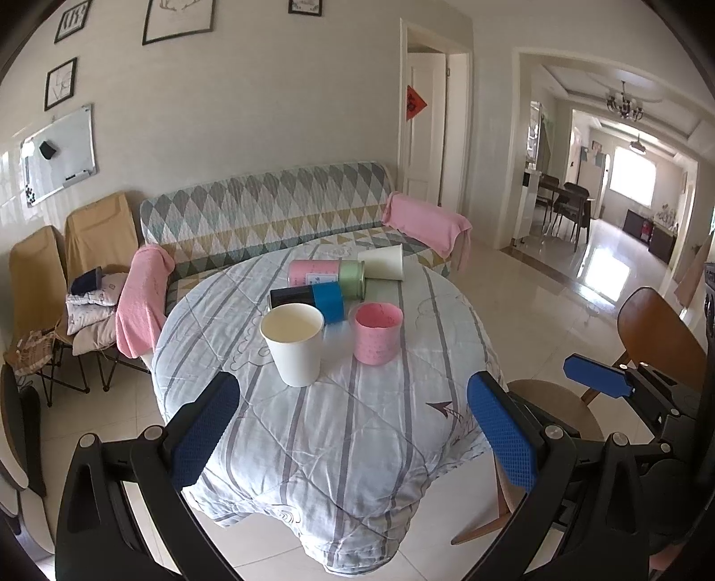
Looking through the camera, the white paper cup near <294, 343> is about 27.6 cm away.
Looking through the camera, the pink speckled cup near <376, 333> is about 32.7 cm away.
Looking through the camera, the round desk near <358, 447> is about 25.9 cm away.
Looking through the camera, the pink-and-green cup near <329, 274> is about 46.1 cm away.
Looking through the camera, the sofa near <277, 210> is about 144.2 cm away.
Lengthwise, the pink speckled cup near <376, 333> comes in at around 8.5 cm.
